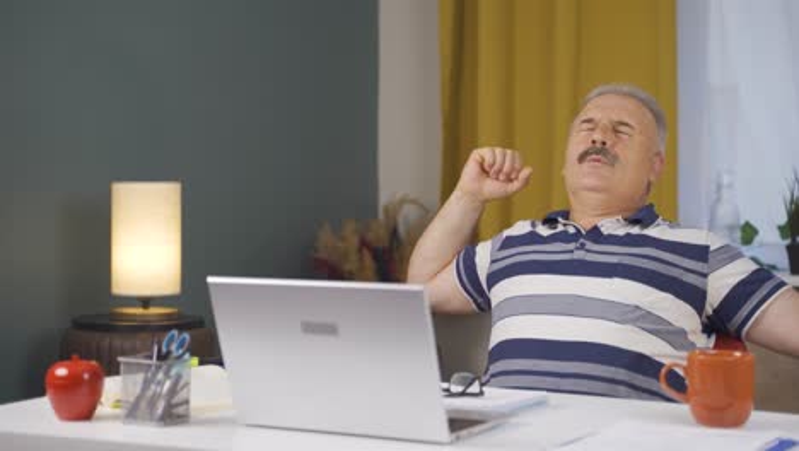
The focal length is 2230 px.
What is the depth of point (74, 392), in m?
3.323
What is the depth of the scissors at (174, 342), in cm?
333.9
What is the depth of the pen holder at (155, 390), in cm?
330.2
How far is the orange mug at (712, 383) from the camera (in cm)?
323.5
